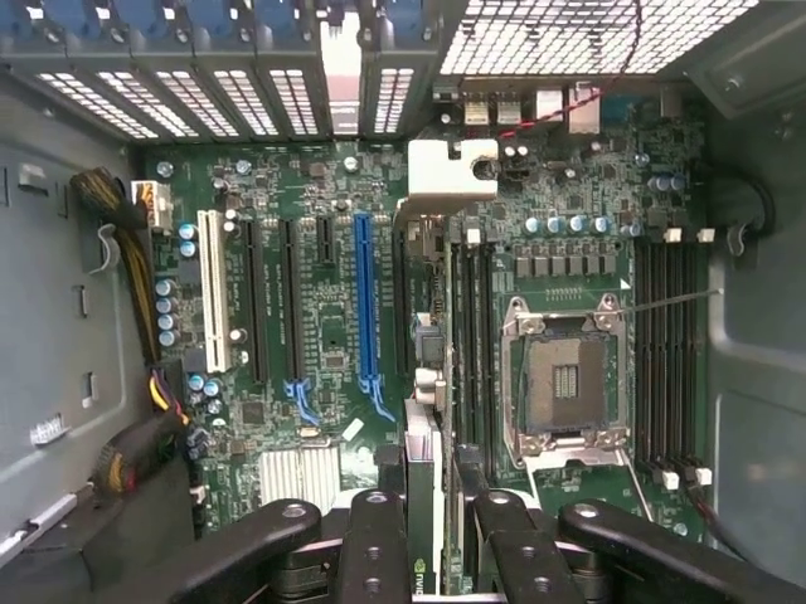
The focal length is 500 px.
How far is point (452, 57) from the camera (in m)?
0.22
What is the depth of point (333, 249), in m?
0.27
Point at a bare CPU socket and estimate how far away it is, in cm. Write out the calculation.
Location: (563, 383)
Edge pixels: (565, 339), (565, 430)
Span in pixels = 430 - 339 = 91 px
True span ≈ 5.5 cm
Distance from the camera = focal length · true span / span in pixels = 500 · 5.5 / 91 = 30.2 cm
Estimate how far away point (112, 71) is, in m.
0.17
